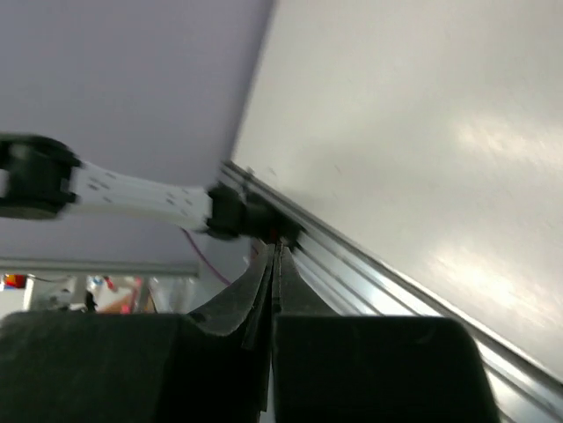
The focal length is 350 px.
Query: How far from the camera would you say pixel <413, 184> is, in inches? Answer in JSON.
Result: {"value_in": 17.2}
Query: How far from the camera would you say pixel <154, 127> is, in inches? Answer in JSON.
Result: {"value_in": 30.8}
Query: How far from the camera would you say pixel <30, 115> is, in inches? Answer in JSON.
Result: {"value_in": 26.2}
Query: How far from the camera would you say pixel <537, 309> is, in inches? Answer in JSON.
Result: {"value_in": 12.0}
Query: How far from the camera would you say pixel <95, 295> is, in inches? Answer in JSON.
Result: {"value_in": 54.1}
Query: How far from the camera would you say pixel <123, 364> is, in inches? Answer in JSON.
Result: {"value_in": 1.2}
